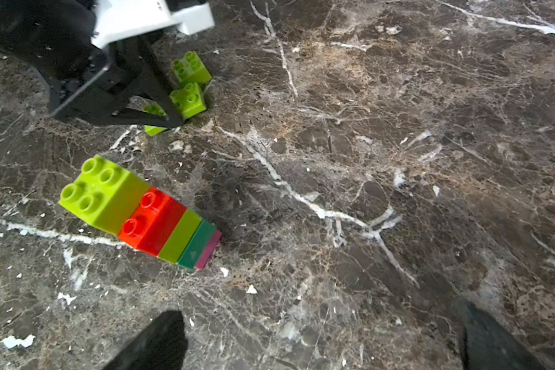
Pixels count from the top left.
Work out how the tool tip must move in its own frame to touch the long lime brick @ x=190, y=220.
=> left: 8.9 cm, down: 5.7 cm and forward: 10.9 cm
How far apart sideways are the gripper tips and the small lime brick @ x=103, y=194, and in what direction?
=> left: 12.0 cm
